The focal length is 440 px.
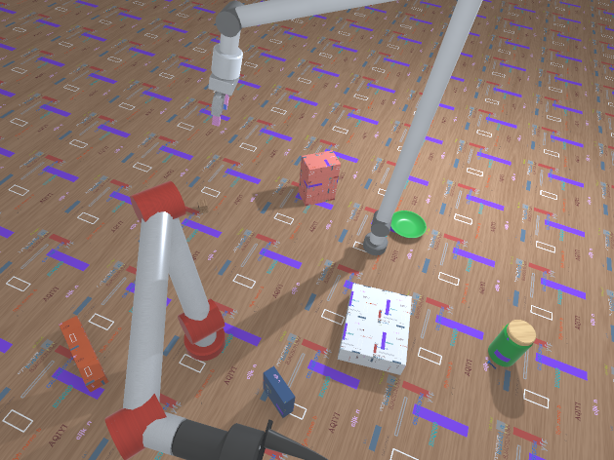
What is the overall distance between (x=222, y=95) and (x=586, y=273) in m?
1.15

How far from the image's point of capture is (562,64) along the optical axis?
2193 millimetres

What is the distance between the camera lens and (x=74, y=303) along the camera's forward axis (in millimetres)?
1117

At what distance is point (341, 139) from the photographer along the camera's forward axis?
1.65 m

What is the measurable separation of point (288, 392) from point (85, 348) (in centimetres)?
47.6

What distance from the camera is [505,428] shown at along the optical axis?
996 mm

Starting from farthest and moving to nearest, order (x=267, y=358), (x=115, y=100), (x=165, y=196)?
1. (x=115, y=100)
2. (x=267, y=358)
3. (x=165, y=196)

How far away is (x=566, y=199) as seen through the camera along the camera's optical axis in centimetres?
152.8

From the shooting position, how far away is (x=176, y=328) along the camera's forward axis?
3.585 ft

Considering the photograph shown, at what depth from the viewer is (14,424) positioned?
3.024 feet

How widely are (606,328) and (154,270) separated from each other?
116.7cm

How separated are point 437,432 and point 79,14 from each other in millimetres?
2347

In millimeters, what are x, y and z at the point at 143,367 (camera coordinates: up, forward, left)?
(-223, 715, 265)

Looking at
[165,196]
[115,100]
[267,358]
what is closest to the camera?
[165,196]

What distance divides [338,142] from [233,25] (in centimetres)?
78.3

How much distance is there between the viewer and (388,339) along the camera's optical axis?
105.7 centimetres

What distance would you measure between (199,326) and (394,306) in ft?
1.58

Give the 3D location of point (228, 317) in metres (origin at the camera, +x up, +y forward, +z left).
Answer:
(-0.222, 1.125, 0.198)

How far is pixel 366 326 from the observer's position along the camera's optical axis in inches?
42.32

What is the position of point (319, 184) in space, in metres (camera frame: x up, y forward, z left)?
(0.139, 1.356, -0.039)

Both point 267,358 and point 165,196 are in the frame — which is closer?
point 165,196

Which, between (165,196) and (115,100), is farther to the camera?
(115,100)

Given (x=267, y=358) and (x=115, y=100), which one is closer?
(x=267, y=358)
